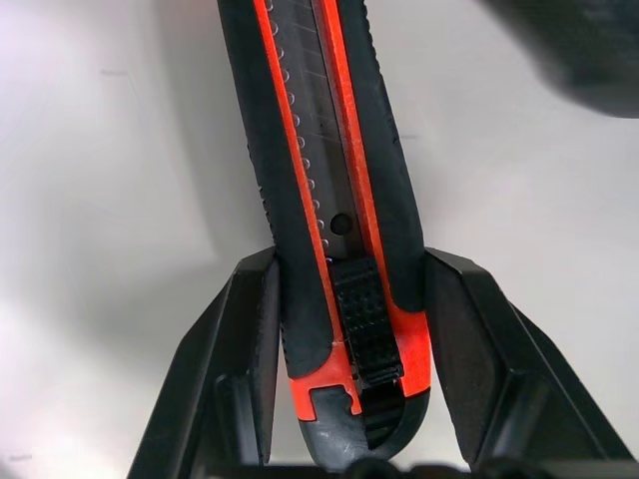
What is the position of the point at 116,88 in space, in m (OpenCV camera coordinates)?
(-0.048, -0.037, 0.093)

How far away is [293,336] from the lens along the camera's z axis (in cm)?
9.2

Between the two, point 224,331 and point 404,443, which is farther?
point 404,443

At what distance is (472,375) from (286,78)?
6.9 centimetres

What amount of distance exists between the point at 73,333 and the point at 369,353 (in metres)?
0.07

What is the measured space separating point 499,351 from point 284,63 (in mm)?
70

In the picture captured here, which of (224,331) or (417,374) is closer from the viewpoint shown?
(224,331)

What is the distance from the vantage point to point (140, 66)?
9.3 centimetres

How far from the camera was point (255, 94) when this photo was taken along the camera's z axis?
0.271 ft

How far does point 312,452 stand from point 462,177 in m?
0.08

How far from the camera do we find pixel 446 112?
0.10 m

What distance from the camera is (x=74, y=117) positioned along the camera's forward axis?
93 mm

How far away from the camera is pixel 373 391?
0.10m

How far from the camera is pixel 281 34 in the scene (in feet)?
0.27

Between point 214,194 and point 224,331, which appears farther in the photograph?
point 214,194

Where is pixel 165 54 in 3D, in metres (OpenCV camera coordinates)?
(-0.037, -0.045, 0.094)

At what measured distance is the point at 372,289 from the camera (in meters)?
0.09

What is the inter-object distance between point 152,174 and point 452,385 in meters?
0.08

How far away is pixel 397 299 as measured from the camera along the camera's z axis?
0.303ft

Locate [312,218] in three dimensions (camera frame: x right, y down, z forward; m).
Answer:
(-0.002, -0.006, 0.089)
